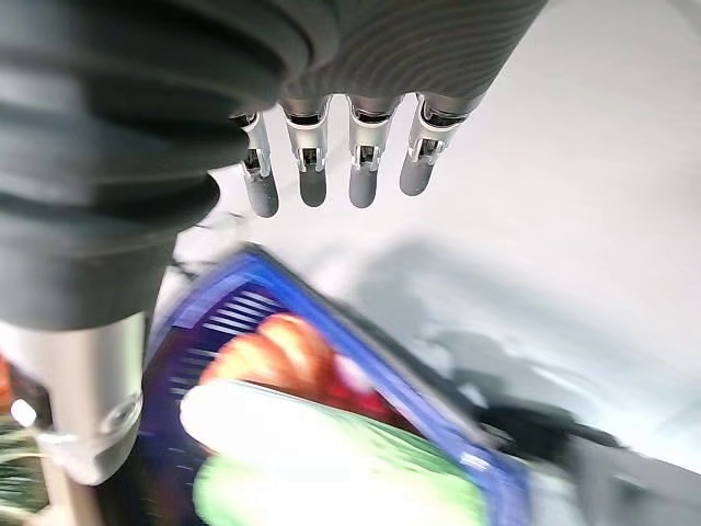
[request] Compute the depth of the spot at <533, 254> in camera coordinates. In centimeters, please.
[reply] 67.8 centimeters or so.
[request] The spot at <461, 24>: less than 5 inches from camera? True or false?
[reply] True.
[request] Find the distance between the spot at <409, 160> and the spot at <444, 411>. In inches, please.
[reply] Straight line: 9.0 inches.
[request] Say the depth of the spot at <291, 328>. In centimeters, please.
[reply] Somewhere near 48.9 centimeters.
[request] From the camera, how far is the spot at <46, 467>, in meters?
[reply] Approximately 0.340 meters.
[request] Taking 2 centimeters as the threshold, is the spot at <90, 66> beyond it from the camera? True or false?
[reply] True.
